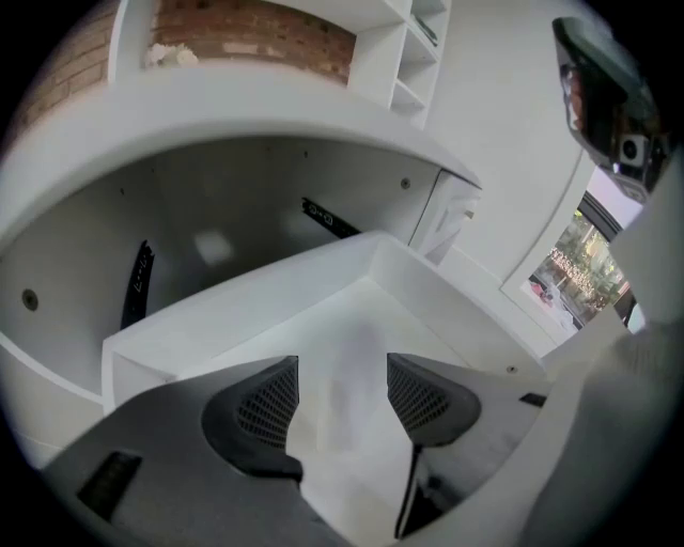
What's the depth to the surface at (478, 294)? No need to be exact. 75cm
Depth to the surface at (485, 282), please. No need to be exact. 72cm
Ranking the surface at (462, 358) and the surface at (484, 243) by distance from the camera, which comes out farther? the surface at (484, 243)
From this vantage point, how far off is the surface at (480, 256)? No need to be exact. 70cm
How far from the surface at (485, 282) is the surface at (484, 243)? No need to be exact. 22cm
